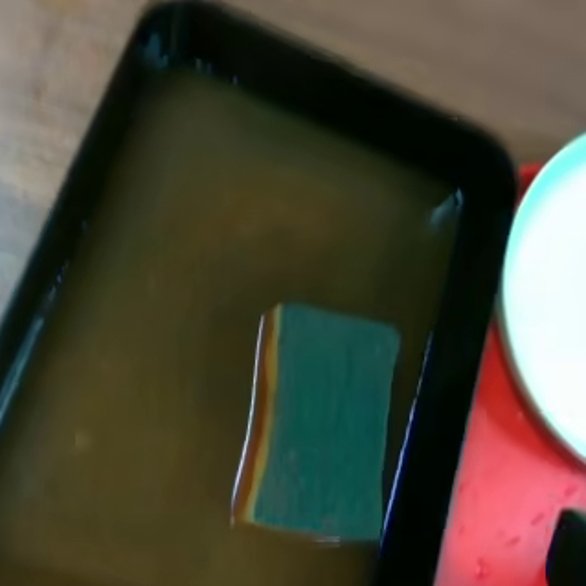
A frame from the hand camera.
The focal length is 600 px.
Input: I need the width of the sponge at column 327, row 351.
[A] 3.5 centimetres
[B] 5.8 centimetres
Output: [B]
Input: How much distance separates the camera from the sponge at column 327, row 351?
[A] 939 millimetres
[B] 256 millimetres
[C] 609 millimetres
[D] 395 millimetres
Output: [B]
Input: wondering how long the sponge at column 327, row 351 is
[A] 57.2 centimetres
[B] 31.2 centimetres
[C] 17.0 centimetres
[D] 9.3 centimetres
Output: [D]
